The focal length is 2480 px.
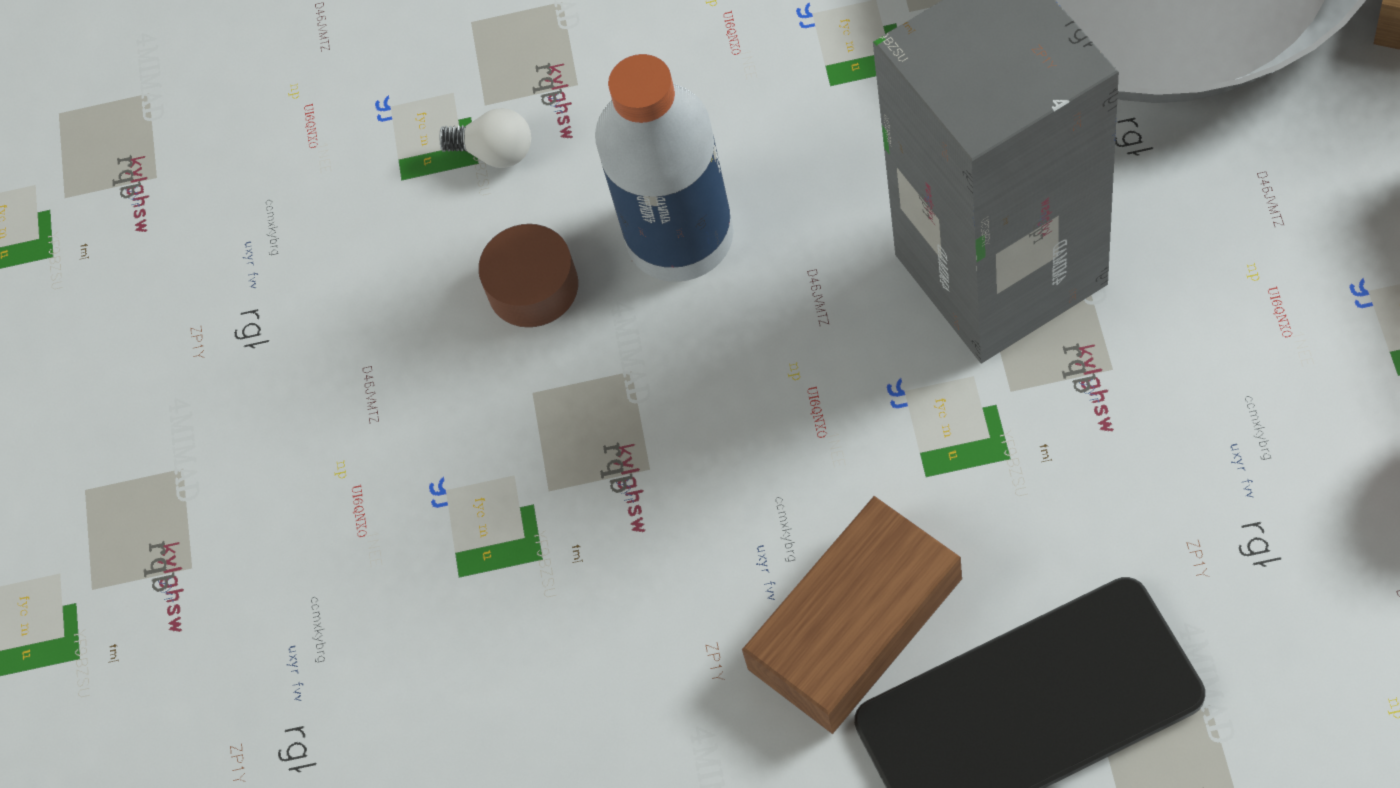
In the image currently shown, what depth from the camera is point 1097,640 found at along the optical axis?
3.794 feet

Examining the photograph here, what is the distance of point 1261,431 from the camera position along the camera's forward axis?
1.20 meters

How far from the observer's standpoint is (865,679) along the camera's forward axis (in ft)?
3.77

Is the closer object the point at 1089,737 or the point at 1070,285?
the point at 1089,737

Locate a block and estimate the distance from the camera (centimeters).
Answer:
(853, 614), 115.3 centimeters

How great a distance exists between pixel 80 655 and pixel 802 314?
398 millimetres

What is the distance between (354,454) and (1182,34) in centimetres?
48.4

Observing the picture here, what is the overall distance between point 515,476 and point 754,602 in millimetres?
140

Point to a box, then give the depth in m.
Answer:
(998,162), 1.079 m

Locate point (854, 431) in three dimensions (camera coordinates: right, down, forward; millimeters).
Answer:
(77, 19, 1228)

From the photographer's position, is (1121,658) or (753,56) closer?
(1121,658)

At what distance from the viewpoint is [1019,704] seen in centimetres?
114.7

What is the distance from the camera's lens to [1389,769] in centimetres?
112.1

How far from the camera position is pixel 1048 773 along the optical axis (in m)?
1.13

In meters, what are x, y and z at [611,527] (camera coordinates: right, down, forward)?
(-0.044, 0.066, 1.221)

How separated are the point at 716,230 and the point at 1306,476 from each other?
315mm

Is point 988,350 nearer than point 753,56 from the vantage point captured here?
Yes

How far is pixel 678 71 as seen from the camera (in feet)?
4.38

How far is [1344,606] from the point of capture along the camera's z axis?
3.798 feet
